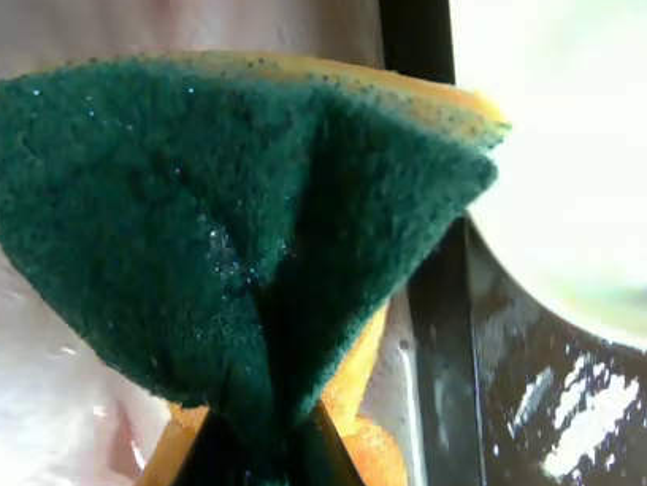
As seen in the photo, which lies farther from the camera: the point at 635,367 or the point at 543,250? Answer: The point at 635,367
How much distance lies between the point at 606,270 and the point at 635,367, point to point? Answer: 4.2 cm
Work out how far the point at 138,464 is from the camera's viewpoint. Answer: 16.3 cm
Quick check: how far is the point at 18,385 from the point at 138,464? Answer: 4.6 cm
